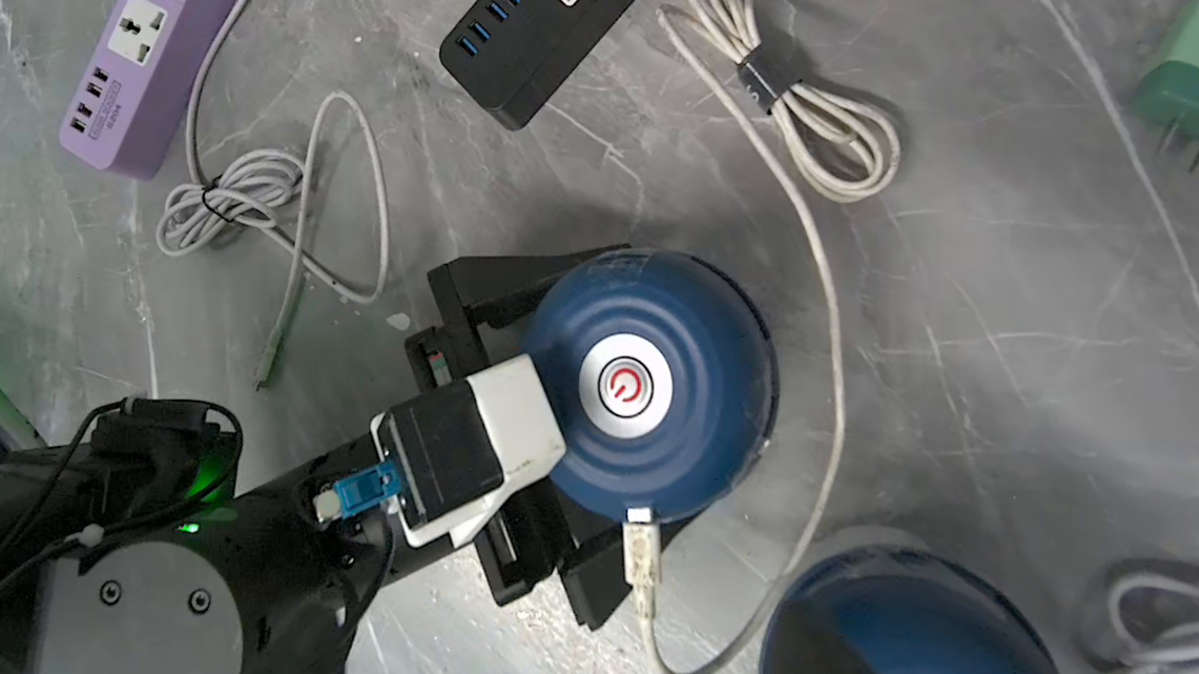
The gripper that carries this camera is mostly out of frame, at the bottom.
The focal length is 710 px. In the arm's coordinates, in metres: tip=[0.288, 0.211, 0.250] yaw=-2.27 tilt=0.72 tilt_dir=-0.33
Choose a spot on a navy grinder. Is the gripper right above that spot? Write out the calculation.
Navy grinder: pixel (685, 456)
Where the gripper would land: (698, 471)
Error right in the picture ≈ 0.006 m
Error up in the picture ≈ 0.014 m
Picture right, in the arm's axes = (cos(yaw), sin(yaw)) = (cos(-2.27), sin(-2.27)) = (-0.644, -0.765)
Picture up, in the arm's axes = (-sin(yaw), cos(yaw)) = (0.765, -0.644)
Move = error right × picture right + error up × picture up = 0.006 × (-0.644, -0.765) + 0.014 × (0.765, -0.644) = (0.007, -0.014) m
New position = tip + move = (0.288, 0.211) + (0.007, -0.014) = (0.295, 0.197) m
Length of the move = √(0.007² + (-0.014)²) = 0.016 m
Lined up (within 0.02 m)? 0.016 < 0.02, so yes
